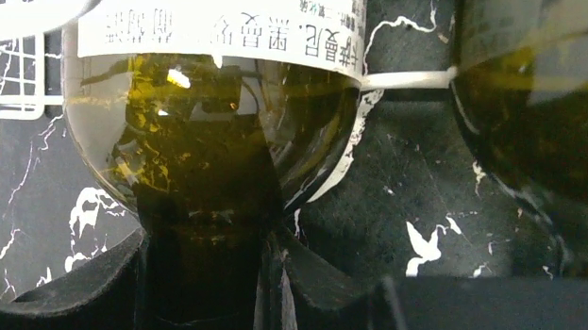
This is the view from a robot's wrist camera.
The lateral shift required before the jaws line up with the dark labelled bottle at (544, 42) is 2 inches right.
